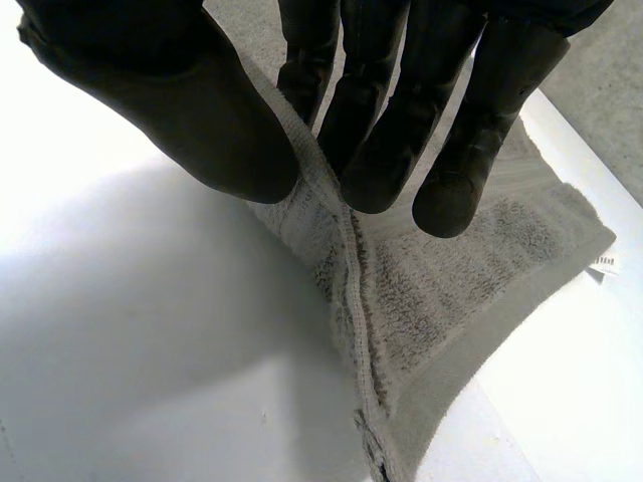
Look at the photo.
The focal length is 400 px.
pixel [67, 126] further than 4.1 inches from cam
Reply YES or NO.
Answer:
YES
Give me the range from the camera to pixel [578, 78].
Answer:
Relative to the camera, pixel [578, 78] sits at a depth of 22.7 inches.
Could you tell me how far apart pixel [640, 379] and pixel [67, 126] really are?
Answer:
A string stretched from pixel [640, 379] to pixel [67, 126] would measure 14.2 inches.
